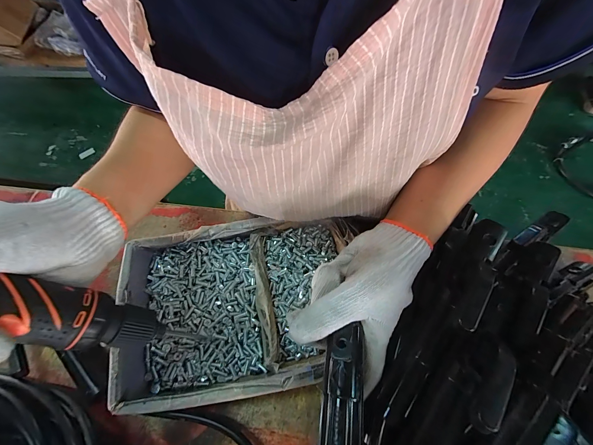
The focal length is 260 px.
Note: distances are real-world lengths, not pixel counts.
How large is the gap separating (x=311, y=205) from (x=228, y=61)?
139mm

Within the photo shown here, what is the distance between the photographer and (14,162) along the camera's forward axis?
1403 mm

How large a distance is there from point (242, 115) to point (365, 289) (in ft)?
0.501

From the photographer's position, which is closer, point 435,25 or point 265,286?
point 435,25

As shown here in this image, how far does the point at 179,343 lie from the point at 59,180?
1592 mm

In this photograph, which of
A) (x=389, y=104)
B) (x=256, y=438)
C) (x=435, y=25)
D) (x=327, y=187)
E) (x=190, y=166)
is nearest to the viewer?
(x=435, y=25)

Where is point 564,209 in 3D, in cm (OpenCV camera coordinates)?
(125.9, -6.0, 121.8)

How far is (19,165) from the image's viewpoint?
1.387m

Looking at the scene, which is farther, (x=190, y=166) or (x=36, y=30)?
(x=36, y=30)

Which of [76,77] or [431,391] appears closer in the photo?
[431,391]

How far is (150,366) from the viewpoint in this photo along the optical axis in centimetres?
27.4

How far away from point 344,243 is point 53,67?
2302mm

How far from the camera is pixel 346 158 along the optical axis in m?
0.211

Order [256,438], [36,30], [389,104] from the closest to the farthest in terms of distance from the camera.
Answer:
[389,104] → [256,438] → [36,30]

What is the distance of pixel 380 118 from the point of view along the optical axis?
0.611 feet

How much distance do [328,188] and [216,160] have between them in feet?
0.334

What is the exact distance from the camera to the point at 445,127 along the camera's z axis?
19.6 cm

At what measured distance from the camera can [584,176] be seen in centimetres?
124.9

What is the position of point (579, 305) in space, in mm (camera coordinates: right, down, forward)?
(225, 66, 206)

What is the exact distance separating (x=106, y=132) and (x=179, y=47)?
1764 mm

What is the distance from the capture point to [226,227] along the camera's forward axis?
31.1cm

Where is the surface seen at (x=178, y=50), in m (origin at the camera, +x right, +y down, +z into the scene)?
(-0.078, -0.114, 0.172)

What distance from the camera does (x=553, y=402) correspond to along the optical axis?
0.533 ft
